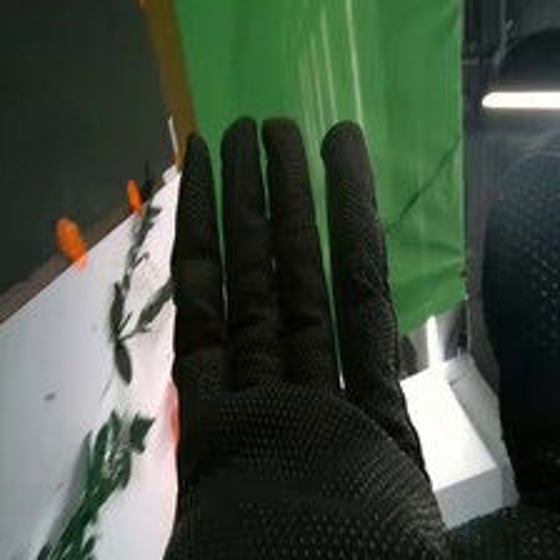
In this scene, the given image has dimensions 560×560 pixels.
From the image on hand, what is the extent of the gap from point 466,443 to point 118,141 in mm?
3552

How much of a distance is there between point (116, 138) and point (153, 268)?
0.08 m

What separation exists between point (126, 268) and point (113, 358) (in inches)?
2.00

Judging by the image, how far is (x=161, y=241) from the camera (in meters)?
0.31

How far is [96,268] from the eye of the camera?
0.22 meters

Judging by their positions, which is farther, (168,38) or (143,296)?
(168,38)

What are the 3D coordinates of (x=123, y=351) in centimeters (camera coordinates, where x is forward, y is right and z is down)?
(22.8, -12.9, 3.4)

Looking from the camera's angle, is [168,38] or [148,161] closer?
[148,161]

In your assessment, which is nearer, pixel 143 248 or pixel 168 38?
pixel 143 248

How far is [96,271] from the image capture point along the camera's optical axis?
8.48 inches

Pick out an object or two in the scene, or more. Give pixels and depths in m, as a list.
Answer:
- leafy stems (123,318): 0.235 m

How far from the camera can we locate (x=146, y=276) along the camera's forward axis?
272mm

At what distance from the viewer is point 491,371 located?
317.9 centimetres

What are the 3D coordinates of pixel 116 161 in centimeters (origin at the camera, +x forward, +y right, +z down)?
(26.0, -15.5, -6.1)

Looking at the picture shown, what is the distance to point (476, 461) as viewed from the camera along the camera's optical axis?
2.82 meters

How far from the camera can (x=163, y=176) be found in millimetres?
340

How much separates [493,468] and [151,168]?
11.387ft

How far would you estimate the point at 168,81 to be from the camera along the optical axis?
418 mm
